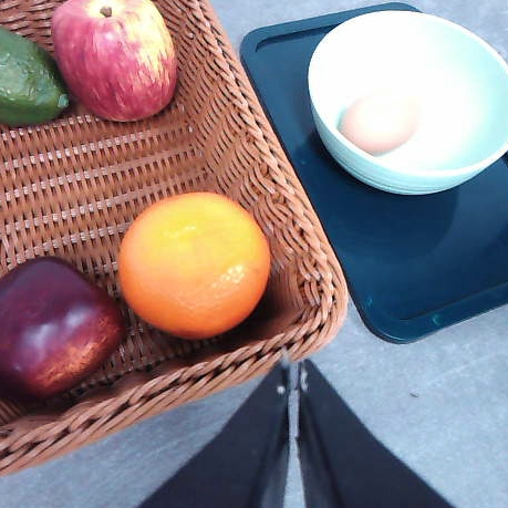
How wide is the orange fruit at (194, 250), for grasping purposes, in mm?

73 mm

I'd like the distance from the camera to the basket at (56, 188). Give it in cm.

31.5 cm

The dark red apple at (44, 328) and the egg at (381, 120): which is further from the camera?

The egg

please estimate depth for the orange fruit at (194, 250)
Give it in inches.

9.5 in

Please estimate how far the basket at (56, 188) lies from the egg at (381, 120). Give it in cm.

22.6 cm

